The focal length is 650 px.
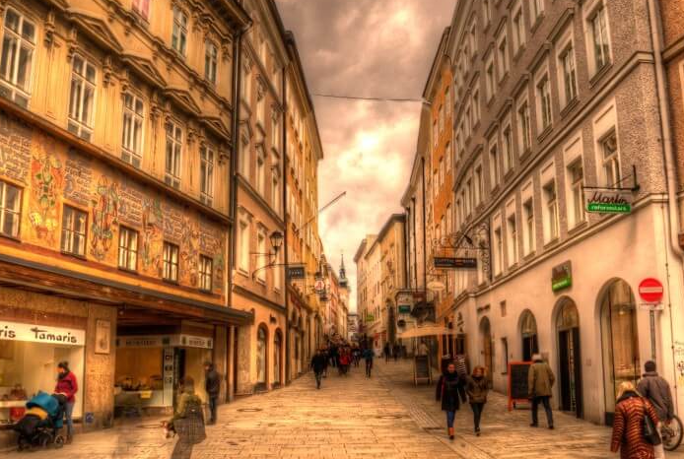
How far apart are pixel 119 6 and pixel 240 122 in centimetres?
885

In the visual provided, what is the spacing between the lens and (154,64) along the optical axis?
20.4 metres

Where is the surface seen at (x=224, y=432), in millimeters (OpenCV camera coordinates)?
(-2778, 4824, 15430)

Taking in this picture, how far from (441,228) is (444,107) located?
7.95 meters

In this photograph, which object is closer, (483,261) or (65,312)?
(65,312)

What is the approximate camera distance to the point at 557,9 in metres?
20.0

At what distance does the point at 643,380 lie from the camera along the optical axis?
37.8 feet

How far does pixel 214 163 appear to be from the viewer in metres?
24.7

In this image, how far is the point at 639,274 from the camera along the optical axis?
46.0 ft

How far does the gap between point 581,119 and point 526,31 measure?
6791 mm

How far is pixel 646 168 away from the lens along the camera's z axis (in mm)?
13912

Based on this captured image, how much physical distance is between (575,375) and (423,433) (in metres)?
5.40

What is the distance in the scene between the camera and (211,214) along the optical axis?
23492 millimetres

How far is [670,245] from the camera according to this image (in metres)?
13.3

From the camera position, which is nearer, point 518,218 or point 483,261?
point 518,218

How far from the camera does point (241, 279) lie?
26513mm

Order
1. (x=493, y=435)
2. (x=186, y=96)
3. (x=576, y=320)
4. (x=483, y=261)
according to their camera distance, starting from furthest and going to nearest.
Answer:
(x=483, y=261)
(x=186, y=96)
(x=576, y=320)
(x=493, y=435)

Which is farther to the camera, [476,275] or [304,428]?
[476,275]

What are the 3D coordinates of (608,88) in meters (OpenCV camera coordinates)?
(6.56, -3.47, 15.92)

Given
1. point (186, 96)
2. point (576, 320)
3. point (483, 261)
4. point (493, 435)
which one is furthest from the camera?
point (483, 261)

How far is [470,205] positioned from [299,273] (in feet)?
32.2

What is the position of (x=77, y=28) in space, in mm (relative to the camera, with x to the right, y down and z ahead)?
(-6506, -4953, 16799)

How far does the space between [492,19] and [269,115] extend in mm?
12098
